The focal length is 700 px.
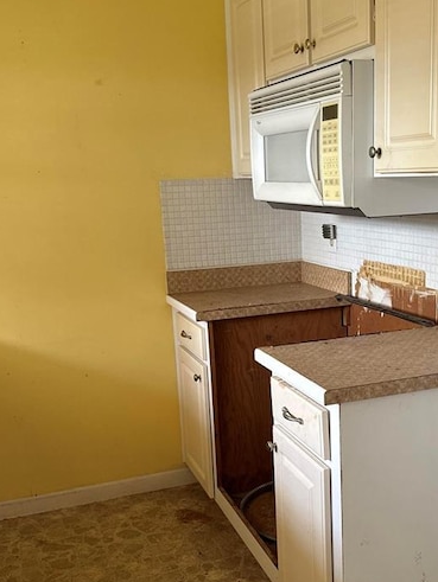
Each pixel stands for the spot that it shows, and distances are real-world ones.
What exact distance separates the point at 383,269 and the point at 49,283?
1.41 metres

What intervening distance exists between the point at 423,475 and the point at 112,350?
69.0 inches

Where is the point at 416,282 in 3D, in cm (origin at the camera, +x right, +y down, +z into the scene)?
(67, -3, 234)

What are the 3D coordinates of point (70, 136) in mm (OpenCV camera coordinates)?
(-603, -628, 2983)

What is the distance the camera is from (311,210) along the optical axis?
2369 mm

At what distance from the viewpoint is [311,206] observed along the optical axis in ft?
7.59

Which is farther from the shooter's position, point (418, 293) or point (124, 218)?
point (124, 218)

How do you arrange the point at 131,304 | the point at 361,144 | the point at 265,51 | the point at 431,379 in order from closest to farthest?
the point at 431,379, the point at 361,144, the point at 265,51, the point at 131,304

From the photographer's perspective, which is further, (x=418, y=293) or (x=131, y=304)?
(x=131, y=304)

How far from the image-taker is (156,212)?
123 inches

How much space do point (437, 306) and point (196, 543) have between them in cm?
134

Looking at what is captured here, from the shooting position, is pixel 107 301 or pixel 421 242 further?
pixel 107 301

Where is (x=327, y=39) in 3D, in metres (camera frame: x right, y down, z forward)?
(0.33, -0.76, 2.16)

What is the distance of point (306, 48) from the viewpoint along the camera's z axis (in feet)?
7.53

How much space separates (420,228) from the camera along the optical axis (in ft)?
7.47

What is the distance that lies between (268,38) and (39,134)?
101 centimetres

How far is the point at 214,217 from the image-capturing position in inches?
126

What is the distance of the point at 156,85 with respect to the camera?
9.98 feet

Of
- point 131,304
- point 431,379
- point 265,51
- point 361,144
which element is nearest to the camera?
point 431,379

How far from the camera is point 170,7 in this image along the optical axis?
301 cm

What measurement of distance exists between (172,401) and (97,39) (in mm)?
1580

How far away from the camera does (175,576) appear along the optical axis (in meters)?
2.49
